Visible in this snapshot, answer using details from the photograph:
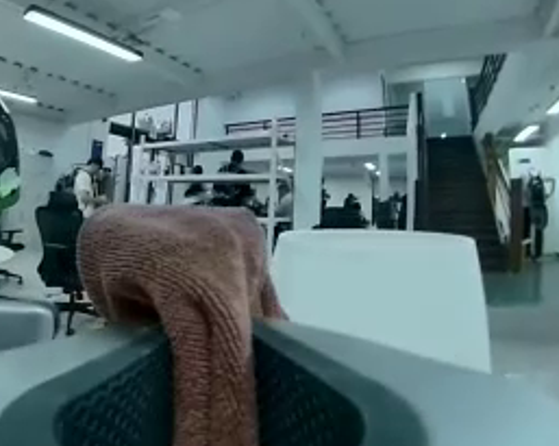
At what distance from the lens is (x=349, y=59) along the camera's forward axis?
3.265m

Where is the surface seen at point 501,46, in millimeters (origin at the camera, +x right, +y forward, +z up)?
(2170, 2619, 1524)

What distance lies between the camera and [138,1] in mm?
2304

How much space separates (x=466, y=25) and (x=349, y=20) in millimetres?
1175

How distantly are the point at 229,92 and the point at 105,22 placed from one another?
5.795 ft

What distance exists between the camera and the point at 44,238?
2439mm

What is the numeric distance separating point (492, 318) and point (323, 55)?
3.189m

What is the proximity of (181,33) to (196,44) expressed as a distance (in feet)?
0.952

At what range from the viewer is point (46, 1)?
2024 millimetres

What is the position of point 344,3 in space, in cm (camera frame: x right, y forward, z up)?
(64.8, 249.8, 187.7)

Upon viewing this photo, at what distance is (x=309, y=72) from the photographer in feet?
11.228

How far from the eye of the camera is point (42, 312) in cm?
15.3

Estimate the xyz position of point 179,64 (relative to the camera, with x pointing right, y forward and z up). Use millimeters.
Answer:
(-1229, 3680, 1998)

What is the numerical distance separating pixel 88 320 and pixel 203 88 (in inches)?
123.89

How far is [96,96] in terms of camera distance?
428.0 centimetres

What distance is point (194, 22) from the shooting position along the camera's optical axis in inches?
108.25

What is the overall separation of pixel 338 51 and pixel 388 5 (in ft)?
2.304

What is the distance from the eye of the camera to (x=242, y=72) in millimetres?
3788
